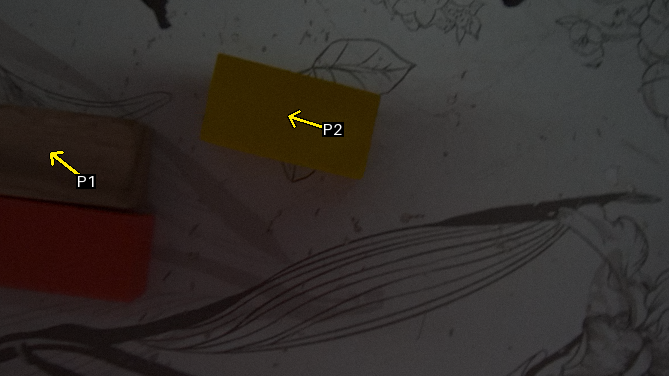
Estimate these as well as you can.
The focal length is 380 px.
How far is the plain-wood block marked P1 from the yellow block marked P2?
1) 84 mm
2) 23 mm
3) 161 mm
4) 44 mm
1
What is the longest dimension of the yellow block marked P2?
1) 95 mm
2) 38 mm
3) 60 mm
3
